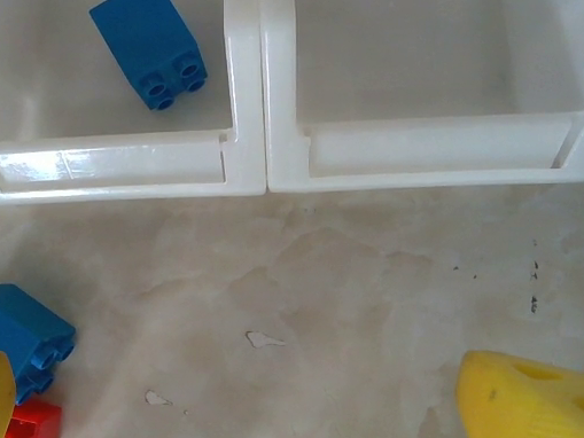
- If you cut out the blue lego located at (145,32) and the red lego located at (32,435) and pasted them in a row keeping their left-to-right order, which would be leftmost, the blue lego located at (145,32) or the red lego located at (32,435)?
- The red lego.
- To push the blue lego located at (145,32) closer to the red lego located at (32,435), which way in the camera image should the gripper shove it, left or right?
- Left.
